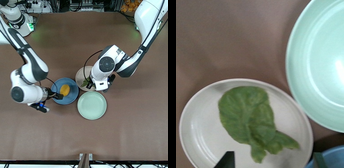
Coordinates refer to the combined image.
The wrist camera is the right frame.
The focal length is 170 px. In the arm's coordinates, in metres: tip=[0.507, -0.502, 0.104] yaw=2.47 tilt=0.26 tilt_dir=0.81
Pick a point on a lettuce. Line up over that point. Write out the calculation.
Lettuce: at (247, 117)
Where the gripper would land: (279, 117)
Gap right in the image ~ -0.044 m
Gap up in the image ~ 0.007 m
Image right, in the arm's axes = (cos(yaw), sin(yaw)) = (cos(2.47), sin(2.47)) = (-0.783, 0.622)
Image up, in the arm's axes = (-sin(yaw), cos(yaw)) = (-0.622, -0.783)
Move = gap right * image right + gap up * image up = -0.044 * (-0.783, 0.622) + 0.007 * (-0.622, -0.783) = (0.030, -0.033) m
Goal = tip + move = (0.507, -0.502) + (0.030, -0.033) = (0.537, -0.535) m
Distance to move = sqrt(0.030**2 + (-0.033)**2) = 0.045 m
Lined up to begin with (within 0.02 m)? 0.045 >= 0.02, so no
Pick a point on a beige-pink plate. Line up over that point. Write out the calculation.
Beige-pink plate: at (199, 128)
Where the gripper would land: (279, 117)
Gap right in the image ~ -0.126 m
Gap up in the image ~ -0.017 m
Image right, in the arm's axes = (cos(yaw), sin(yaw)) = (cos(2.47), sin(2.47)) = (-0.783, 0.622)
Image up, in the arm's axes = (-sin(yaw), cos(yaw)) = (-0.622, -0.783)
Move = gap right * image right + gap up * image up = -0.126 * (-0.783, 0.622) + (-0.017) * (-0.622, -0.783) = (0.109, -0.065) m
Goal = tip + move = (0.507, -0.502) + (0.109, -0.065) = (0.616, -0.567) m
Distance to move = sqrt(0.109**2 + (-0.065)**2) = 0.127 m
Lined up to begin with (within 0.02 m)? 0.127 >= 0.02, so no
